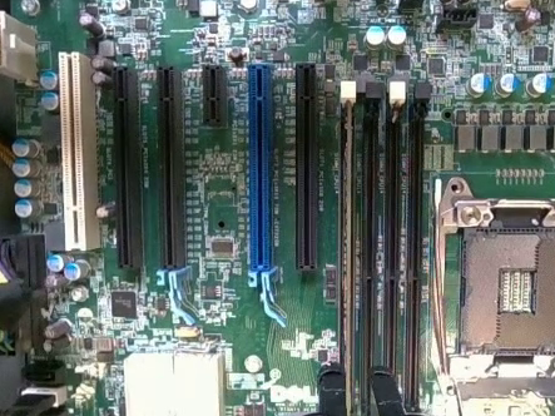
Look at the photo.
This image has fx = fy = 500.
The distance between the lens and the thin green ram stick at (350, 239) is twenty-two centimetres.
The distance separating the thin green ram stick at (350, 239) and the surface at (218, 166) is roughly seven centimetres.
The 3D distance between the surface at (221, 228) and the surface at (90, 375) comes to ten centimetres.
Measured from the camera, the surface at (221, 228) is twenty-three centimetres away.
Between the surface at (196, 401) and the surface at (5, 161), the distance is fourteen centimetres.
